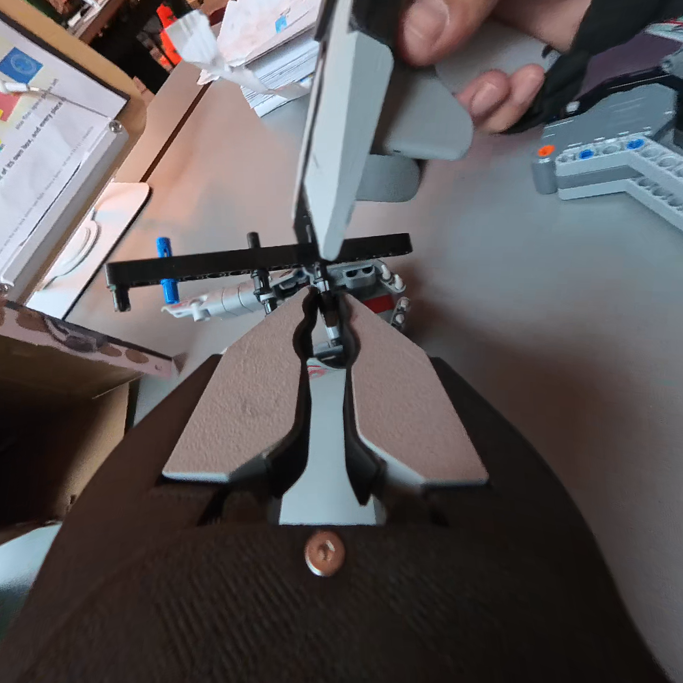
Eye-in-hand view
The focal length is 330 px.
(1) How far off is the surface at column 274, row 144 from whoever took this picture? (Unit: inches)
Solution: 12.3 inches.
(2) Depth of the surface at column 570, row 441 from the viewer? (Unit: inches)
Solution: Roughly 5.3 inches.
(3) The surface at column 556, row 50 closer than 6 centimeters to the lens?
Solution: no
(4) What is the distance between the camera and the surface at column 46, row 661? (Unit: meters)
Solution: Roughly 0.041 meters from the viewpoint.
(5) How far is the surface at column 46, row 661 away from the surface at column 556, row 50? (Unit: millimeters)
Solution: ~232 millimeters
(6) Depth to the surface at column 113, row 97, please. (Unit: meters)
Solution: It's roughly 0.319 meters from the lens.
